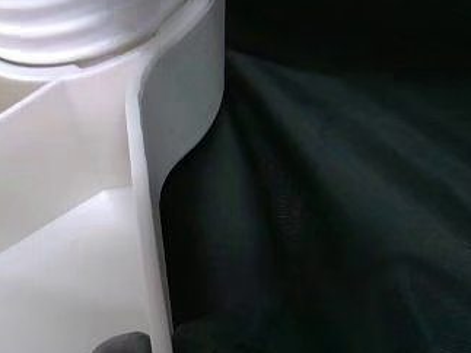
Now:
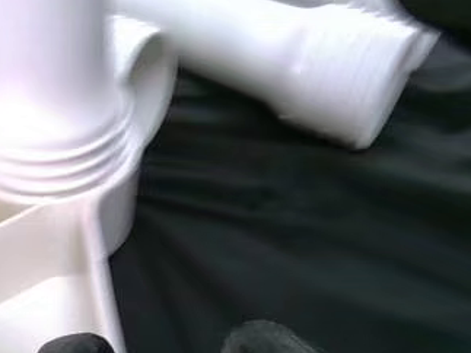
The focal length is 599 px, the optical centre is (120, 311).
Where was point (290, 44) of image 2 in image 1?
out of view
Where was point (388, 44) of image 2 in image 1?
out of view
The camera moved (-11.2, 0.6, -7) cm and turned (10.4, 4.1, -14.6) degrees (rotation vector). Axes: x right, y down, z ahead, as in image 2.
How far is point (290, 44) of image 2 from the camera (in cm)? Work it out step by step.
In image 1: out of view, so can't triangulate
Estimated depth ≈ 23.0 cm
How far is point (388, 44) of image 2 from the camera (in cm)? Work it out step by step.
In image 1: out of view, so can't triangulate
Estimated depth ≈ 21.6 cm
